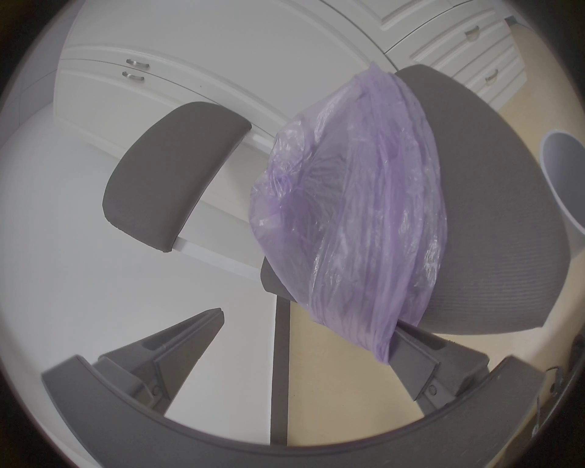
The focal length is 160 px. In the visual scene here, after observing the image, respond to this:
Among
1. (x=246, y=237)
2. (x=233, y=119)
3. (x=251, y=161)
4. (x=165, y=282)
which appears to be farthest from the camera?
(x=246, y=237)

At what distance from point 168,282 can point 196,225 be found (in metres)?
0.337

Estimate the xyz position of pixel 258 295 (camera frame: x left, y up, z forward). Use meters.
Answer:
(0.178, -0.320, 0.794)

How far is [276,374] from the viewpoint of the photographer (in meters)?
0.588

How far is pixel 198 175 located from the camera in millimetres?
270

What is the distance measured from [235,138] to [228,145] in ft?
0.105

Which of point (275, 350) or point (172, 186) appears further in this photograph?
point (275, 350)

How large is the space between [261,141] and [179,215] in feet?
0.959

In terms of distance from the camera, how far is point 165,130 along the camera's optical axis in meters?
0.250

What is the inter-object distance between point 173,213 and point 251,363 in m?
0.686

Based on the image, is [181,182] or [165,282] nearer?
[181,182]

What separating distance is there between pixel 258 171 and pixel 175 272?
562 mm

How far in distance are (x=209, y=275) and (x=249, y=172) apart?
507 millimetres

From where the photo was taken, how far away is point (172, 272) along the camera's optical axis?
584 mm

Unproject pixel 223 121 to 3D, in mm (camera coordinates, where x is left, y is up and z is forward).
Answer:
(169, 277, 317)

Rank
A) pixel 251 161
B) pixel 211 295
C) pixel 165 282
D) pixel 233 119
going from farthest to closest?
pixel 211 295, pixel 165 282, pixel 251 161, pixel 233 119

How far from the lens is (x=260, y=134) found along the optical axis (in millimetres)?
421

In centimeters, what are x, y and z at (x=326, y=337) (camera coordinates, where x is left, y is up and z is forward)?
(-14.2, -42.7, 58.1)

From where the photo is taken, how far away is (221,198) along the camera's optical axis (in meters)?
0.616

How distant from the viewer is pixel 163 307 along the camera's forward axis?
483 millimetres

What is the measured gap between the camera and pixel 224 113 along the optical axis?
32.6cm

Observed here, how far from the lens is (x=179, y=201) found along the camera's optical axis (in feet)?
0.803

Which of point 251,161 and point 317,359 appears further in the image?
point 317,359
